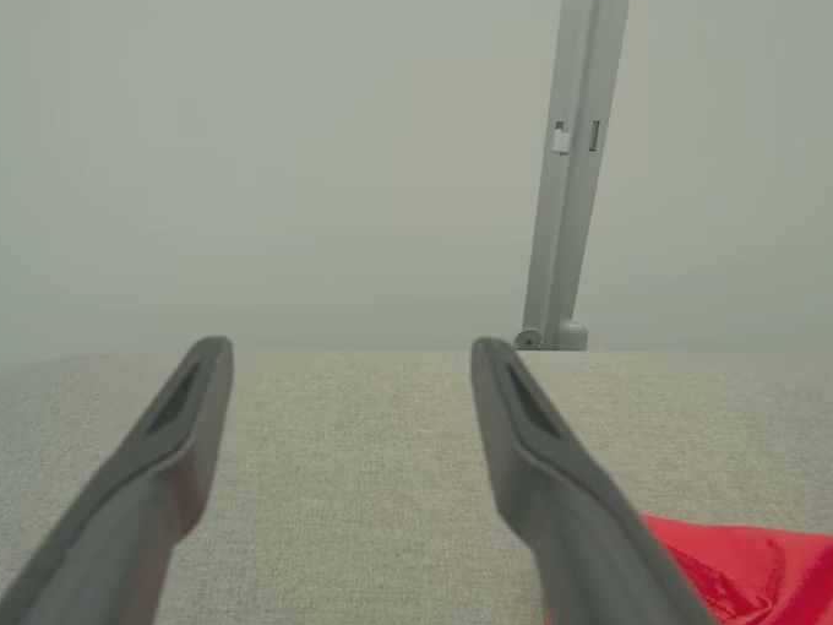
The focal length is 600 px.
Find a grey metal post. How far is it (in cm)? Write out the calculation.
Position in the image: (576, 139)
Endpoints: (548, 120), (607, 128)
Size in pixels = √((607 − 548)² + (128 − 120)²) = 60 px
Physical size ≈ 7.1 cm
Depth = focal length × physical size / size in pixels = 600 × 7.1 / 60 = 71.0 cm
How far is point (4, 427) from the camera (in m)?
0.411
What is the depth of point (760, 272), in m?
0.751
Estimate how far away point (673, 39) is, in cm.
64.1
